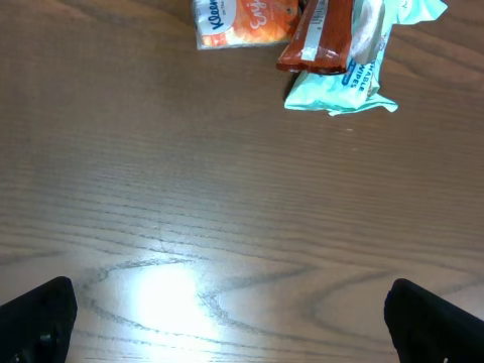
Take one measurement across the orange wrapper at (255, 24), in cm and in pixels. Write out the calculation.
True size ≈ 7.0 cm
Edge pixels: (197, 24), (296, 24)
Size in the image = 296 - 197 = 99 px
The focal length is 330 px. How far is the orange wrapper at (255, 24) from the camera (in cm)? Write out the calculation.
Depth = focal length · true size / size in the image = 330 · 7.0 / 99 = 23.3 cm
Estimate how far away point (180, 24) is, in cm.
24.7
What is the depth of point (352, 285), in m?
0.313
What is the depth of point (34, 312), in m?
0.081
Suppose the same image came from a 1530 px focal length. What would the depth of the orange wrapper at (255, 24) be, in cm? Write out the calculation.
Depth = focal length · true size / size in the image = 1530 · 7.0 / 99 = 108.2 cm
